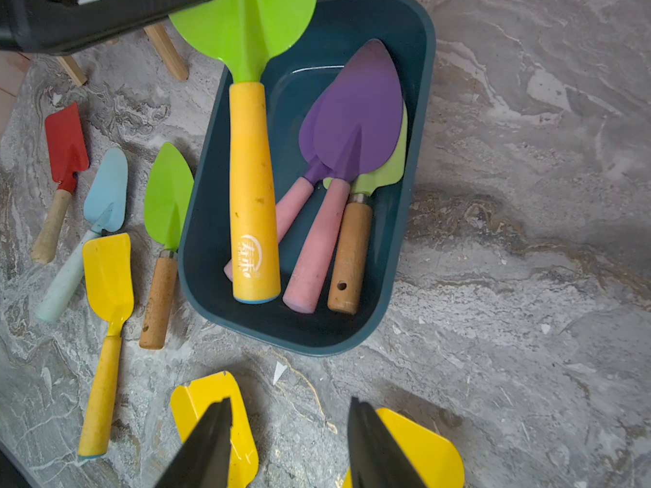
pixel 357,167 z distance from camera	26.8cm
depth order pixel 250,351 vs pixel 36,289 - farther	pixel 36,289
depth reading for pixel 597,387	22.6cm
camera-to-pixel 310,122 distance	28.8cm
pixel 309,224 z distance from camera	29.0cm
camera range to pixel 385,343	26.3cm
direct distance pixel 250,351–pixel 310,122	19.9cm
